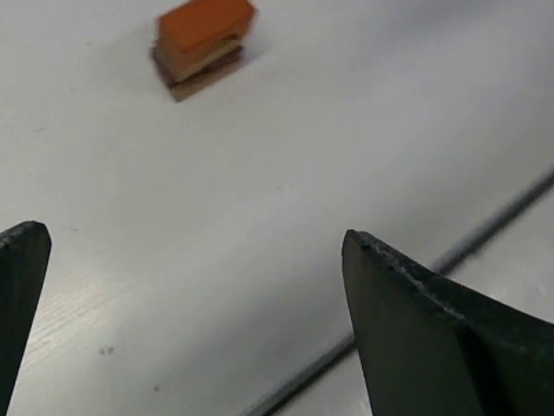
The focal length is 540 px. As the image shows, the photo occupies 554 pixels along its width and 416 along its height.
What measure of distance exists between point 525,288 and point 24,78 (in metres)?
0.401

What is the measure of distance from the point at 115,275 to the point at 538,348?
321mm

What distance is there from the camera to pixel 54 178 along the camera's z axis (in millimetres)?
362

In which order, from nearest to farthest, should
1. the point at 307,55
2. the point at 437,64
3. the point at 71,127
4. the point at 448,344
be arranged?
the point at 448,344 → the point at 71,127 → the point at 307,55 → the point at 437,64

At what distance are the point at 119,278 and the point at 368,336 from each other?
26.3 cm

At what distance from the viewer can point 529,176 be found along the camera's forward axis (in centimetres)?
45.7

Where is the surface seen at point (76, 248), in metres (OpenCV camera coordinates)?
(-0.136, 0.027, 0.356)

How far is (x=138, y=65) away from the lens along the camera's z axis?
0.395m

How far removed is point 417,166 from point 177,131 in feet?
0.615

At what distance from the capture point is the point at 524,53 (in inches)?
19.02

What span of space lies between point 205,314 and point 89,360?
0.266ft

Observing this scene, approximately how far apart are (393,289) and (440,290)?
1.1 cm

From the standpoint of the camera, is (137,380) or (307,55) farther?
(307,55)

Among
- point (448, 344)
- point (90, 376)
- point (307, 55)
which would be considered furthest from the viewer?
point (307, 55)

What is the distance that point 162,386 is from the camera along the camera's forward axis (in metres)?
0.353

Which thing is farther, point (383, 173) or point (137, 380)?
point (383, 173)

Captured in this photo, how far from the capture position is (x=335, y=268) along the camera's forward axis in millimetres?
399

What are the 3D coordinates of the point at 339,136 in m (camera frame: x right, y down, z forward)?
(0.047, -0.056, 0.423)

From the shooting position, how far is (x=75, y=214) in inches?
14.20

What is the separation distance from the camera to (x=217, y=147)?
397mm

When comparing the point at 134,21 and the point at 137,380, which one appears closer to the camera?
the point at 137,380

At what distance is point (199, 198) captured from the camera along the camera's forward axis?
385 mm

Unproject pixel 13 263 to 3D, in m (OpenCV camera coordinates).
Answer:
(-0.062, 0.013, 0.121)
